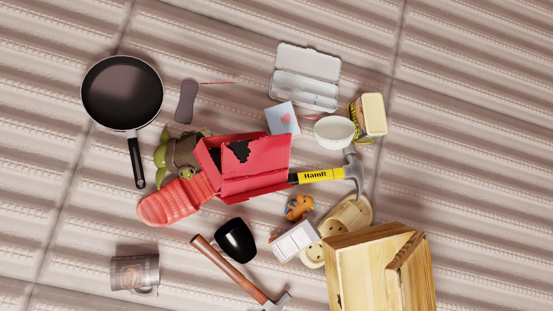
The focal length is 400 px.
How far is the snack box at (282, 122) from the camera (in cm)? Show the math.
Edges: (280, 103), (292, 139)
True size ≈ 10.4 cm
Apparent size = √((292 − 280)² + (139 − 103)²) = 38 px
Distance = focal length × true size / apparent size = 400 × 10.4 / 38 = 109.5 cm
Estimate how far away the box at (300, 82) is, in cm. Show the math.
Edges: (270, 77), (338, 92)
True size ≈ 20.4 cm
Apparent size = √((338 − 270)² + (92 − 77)²) = 70 px
Distance = focal length × true size / apparent size = 400 × 20.4 / 70 = 116.6 cm
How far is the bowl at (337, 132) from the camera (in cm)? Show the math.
Edges: (313, 132), (355, 132)
True size ≈ 11.7 cm
Apparent size = 355 − 313 = 42 px
Distance = focal length × true size / apparent size = 400 × 11.7 / 42 = 111.4 cm
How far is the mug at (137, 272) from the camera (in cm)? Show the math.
Edges: (109, 275), (159, 275)
True size ≈ 12.1 cm
Apparent size = 159 − 109 = 50 px
Distance = focal length × true size / apparent size = 400 × 12.1 / 50 = 96.8 cm
